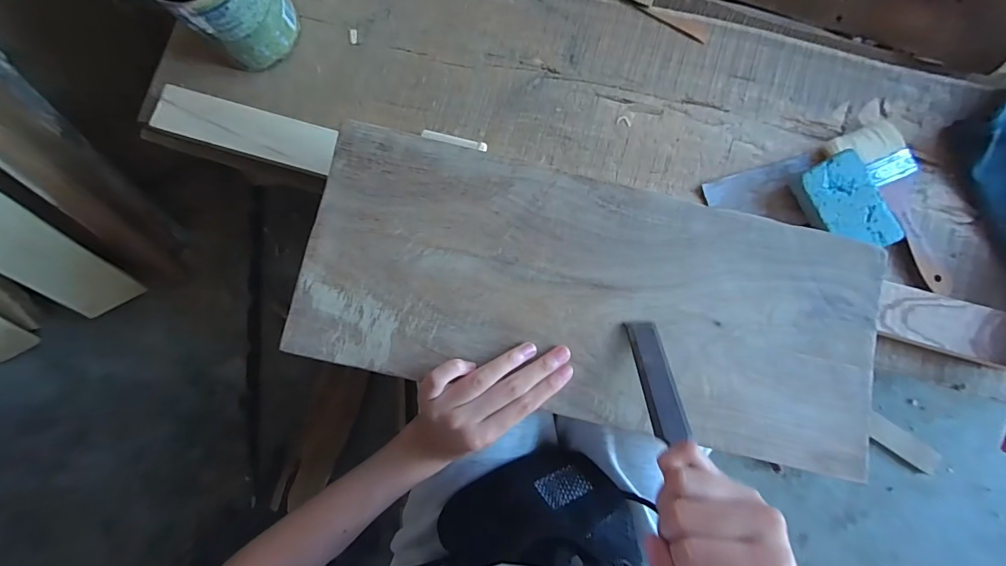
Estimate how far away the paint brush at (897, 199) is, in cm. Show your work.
Edges: (833, 138), (950, 294)
Actual size parallel to the image plane ≈ 19.8 cm
Size in pixels = √((950 - 833)² + (294 - 138)²) = 195 px
Focal length ≈ 440 px
Distance = focal length · actual size / size in pixels = 440 · 19.8 / 195 = 44.7 cm
